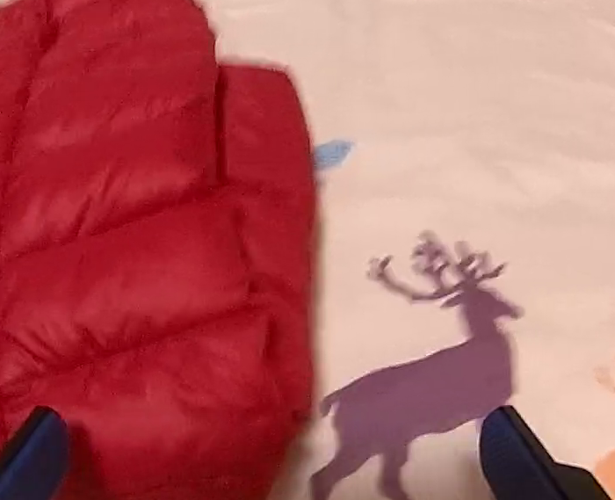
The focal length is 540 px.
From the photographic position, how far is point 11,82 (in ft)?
0.559

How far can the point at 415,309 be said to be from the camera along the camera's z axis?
189 mm

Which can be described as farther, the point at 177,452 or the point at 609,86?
the point at 609,86

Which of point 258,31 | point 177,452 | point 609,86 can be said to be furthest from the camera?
point 258,31

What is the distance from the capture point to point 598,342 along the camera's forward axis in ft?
0.575

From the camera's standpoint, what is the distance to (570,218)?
21.5 cm

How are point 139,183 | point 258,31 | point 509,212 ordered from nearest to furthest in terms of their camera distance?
1. point 139,183
2. point 509,212
3. point 258,31

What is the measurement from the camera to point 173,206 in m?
0.145

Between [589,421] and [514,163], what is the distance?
4.99 inches

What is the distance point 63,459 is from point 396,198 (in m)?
0.167

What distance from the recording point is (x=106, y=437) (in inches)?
4.52

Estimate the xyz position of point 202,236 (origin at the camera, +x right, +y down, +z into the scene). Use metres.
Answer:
(-0.027, -0.004, 0.140)

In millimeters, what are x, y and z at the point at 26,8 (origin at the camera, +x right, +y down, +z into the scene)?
(-145, -128, 236)

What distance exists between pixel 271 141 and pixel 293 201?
1.01 inches

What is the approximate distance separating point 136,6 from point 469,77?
0.182 metres

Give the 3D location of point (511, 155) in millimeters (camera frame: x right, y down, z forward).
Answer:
(97, -45, 242)

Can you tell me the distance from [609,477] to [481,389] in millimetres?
54

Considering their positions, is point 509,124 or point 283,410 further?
point 509,124

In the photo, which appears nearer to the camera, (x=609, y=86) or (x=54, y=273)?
(x=54, y=273)

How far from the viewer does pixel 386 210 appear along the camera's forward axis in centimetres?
22.2

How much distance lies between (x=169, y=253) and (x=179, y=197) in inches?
0.72

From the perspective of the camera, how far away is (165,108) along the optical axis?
6.43 inches

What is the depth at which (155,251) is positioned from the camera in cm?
13.7
